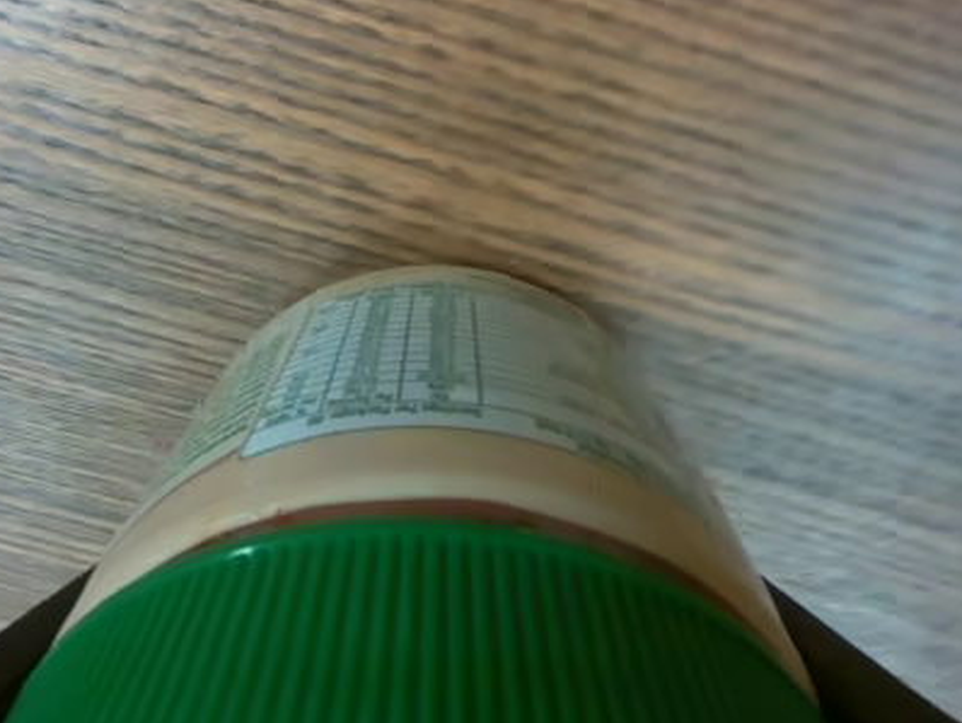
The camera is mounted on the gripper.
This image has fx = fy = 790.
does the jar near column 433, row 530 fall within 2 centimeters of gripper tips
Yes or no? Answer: No.
